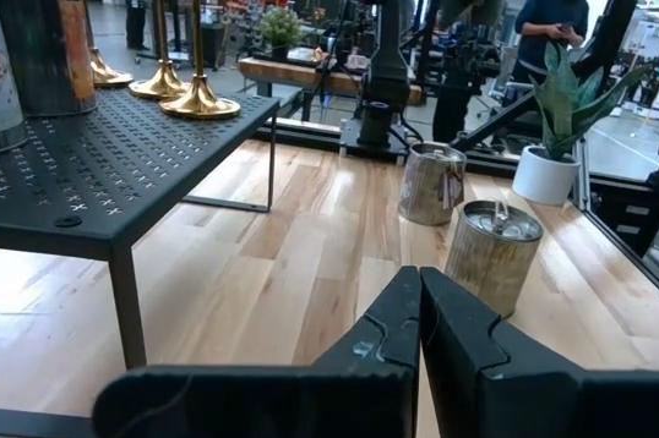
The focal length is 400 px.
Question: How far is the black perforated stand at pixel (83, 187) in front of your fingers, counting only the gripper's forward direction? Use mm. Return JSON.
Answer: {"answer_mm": 95}

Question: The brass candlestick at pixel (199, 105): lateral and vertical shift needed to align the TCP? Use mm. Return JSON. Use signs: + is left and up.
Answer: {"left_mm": 171, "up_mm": 36}

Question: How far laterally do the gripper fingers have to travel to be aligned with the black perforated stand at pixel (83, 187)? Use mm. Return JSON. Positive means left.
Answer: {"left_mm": 160}

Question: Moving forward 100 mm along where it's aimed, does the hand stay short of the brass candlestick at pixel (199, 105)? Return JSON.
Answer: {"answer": true}

